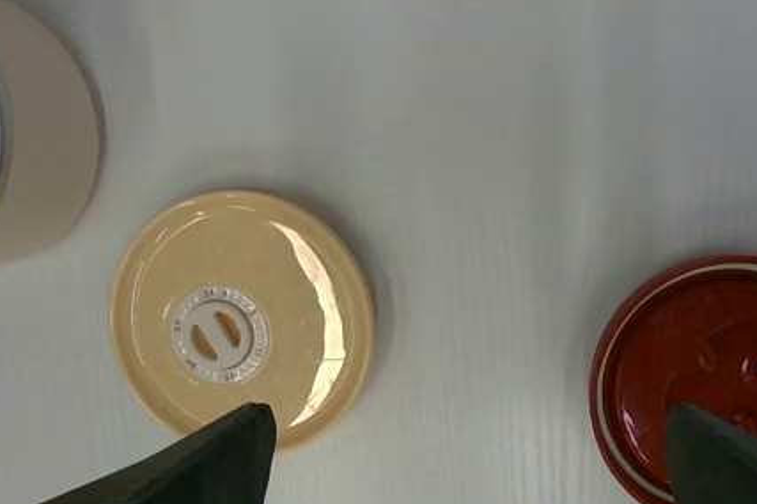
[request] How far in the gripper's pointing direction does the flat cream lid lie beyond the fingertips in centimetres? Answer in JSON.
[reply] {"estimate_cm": 11.4}
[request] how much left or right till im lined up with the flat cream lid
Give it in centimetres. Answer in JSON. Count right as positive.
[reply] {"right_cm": -9.7}
